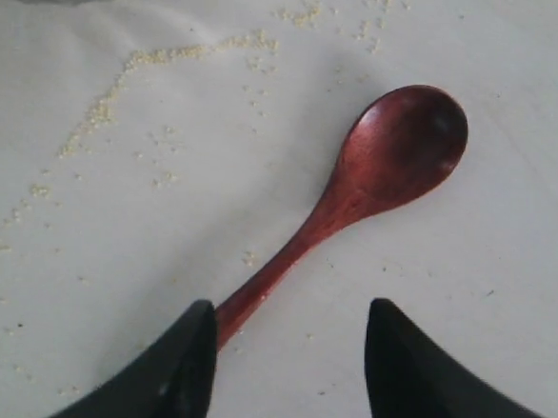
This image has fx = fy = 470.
how much do we translate the arm in the plane perpendicular to the gripper's axis to target the spoon at [406, 143]
Write numbers in words. Right: forty-seven millimetres and up: twenty-nine millimetres
